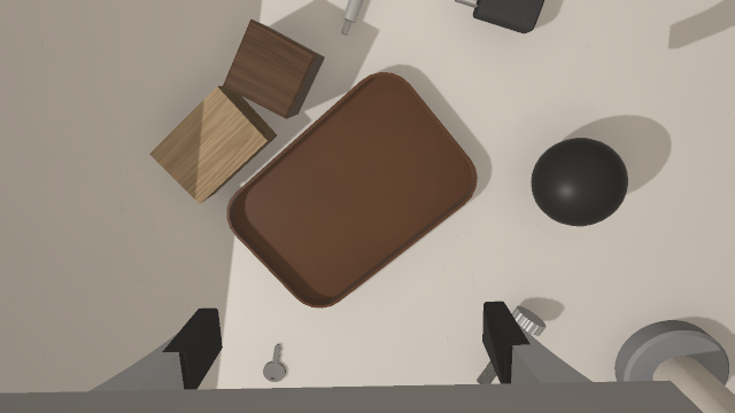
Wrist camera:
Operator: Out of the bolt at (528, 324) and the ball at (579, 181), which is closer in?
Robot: Of the two, the bolt at (528, 324) and the ball at (579, 181), the one nearest the camera is the ball.
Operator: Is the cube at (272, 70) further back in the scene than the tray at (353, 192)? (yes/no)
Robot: No.
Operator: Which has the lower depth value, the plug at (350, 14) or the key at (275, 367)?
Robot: From the camera's viewpoint, the closer of the plug at (350, 14) and the key at (275, 367) is the plug.
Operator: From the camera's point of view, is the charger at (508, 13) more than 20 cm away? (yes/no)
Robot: Yes.
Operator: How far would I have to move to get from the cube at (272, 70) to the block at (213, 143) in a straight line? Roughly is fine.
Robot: The distance from the cube at (272, 70) to the block at (213, 143) is 8 cm.
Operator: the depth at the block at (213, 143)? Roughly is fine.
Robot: The block at (213, 143) appears at a camera distance of 35 cm.
